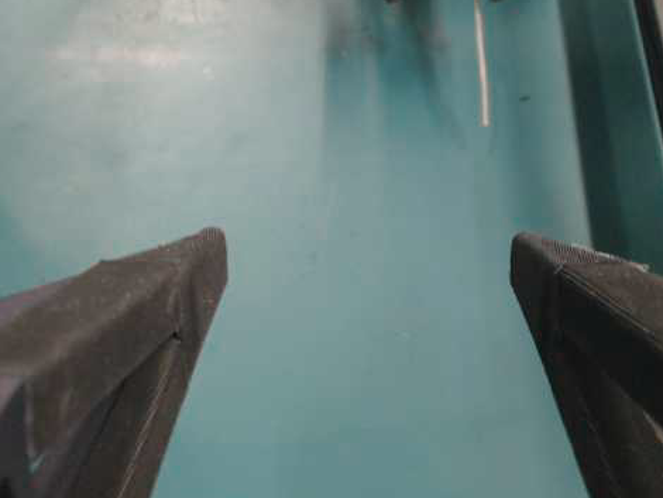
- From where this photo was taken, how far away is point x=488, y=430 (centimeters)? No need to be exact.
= 29
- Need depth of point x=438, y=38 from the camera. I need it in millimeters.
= 387
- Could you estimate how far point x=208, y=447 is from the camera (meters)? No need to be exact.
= 0.28
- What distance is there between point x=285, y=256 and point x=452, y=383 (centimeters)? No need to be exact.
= 7
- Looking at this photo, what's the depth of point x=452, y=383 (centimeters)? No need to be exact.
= 30
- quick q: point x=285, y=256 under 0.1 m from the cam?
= no
